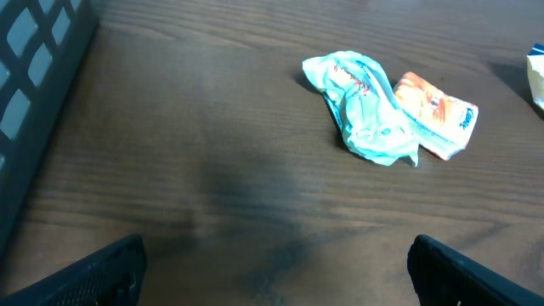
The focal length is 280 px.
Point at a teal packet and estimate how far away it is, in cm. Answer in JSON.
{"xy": [346, 76], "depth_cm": 22.5}
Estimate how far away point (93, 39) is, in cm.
23.9
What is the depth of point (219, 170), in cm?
20.1
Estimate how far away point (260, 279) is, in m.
0.171
